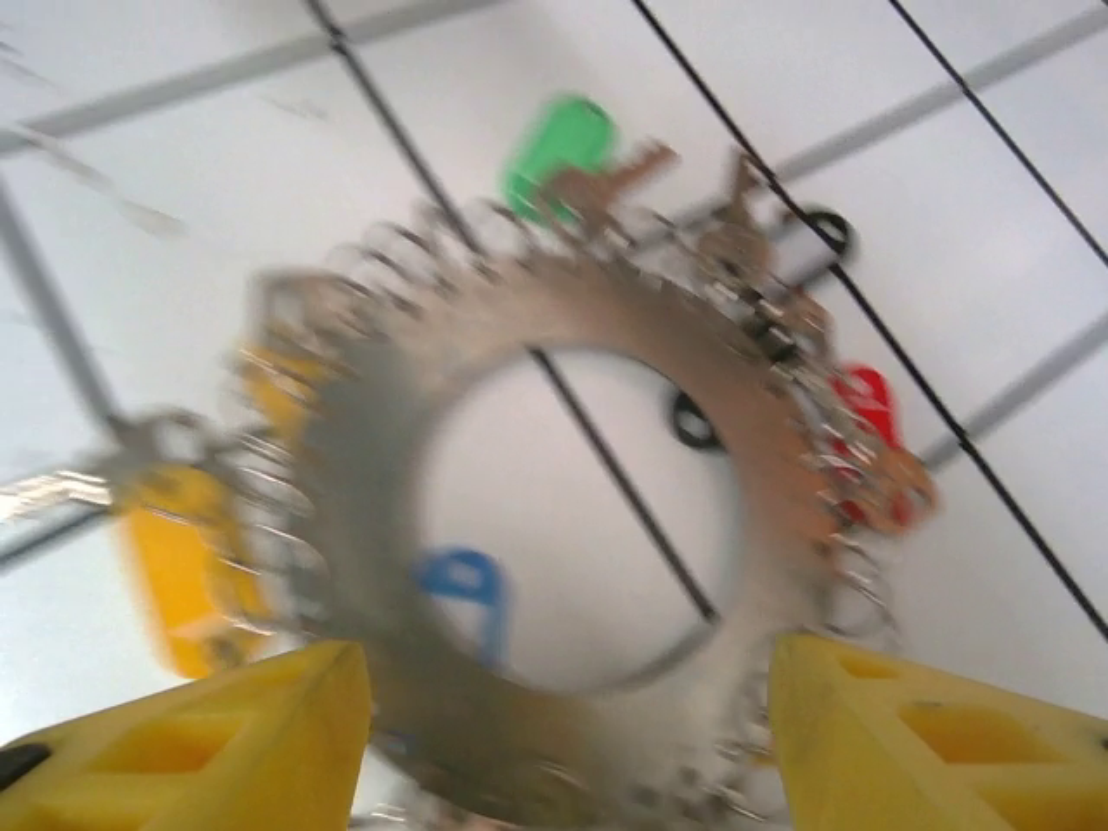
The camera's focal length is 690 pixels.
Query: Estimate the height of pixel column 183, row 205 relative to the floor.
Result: Its height is 0.0 cm.
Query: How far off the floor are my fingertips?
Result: The drop is 7.2 cm.
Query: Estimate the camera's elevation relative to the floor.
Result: It's 16.8 cm up.
